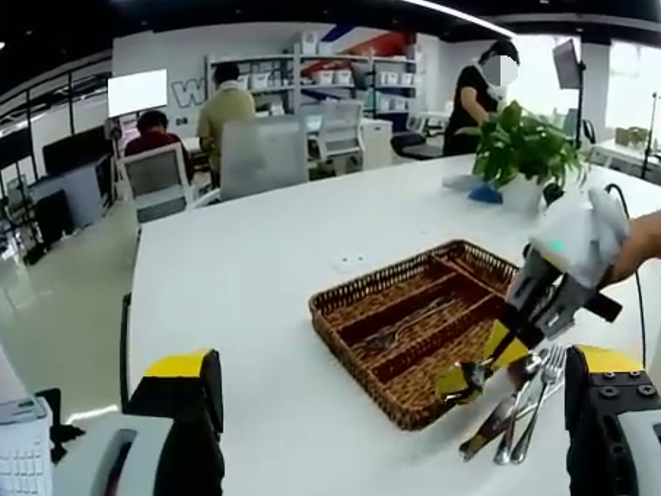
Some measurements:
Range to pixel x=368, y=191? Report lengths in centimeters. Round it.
~105 centimeters
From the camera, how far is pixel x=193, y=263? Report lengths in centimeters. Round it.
~68 centimeters
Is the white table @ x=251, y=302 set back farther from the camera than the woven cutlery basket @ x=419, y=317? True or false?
True
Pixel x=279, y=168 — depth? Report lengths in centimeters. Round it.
~150 centimeters
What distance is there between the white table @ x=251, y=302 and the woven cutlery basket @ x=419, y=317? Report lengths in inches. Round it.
~12 inches
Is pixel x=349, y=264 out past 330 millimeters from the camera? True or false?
True
